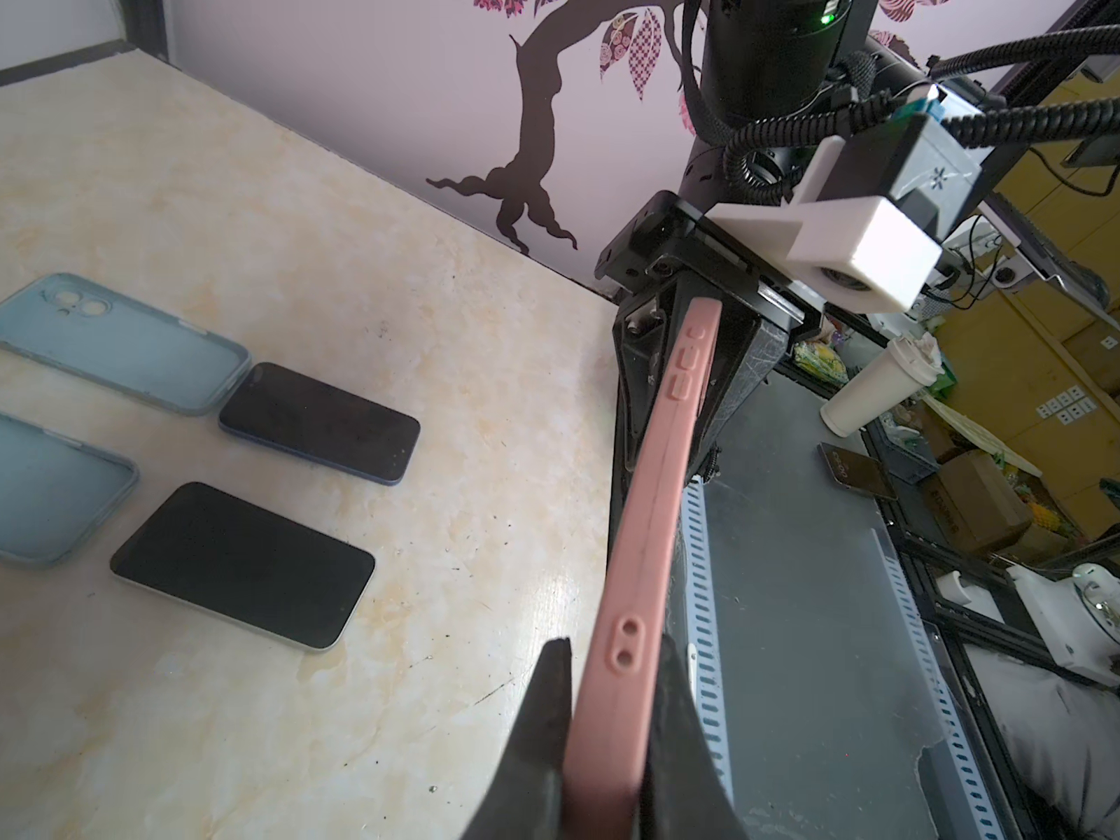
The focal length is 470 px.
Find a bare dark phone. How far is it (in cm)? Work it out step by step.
Pixel: (290, 412)
Opposite edges: (306, 458), (333, 386)
Size in pixels = √((333 - 306)² + (458 - 386)²) = 77 px
Real size ≈ 6.8 cm
Depth = focal length · real size / size in pixels = 470 · 6.8 / 77 = 41.5 cm
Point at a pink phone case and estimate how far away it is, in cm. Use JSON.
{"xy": [612, 719], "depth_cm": 6.3}
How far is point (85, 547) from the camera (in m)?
0.298
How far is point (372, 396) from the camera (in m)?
0.460
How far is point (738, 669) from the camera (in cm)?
47.5
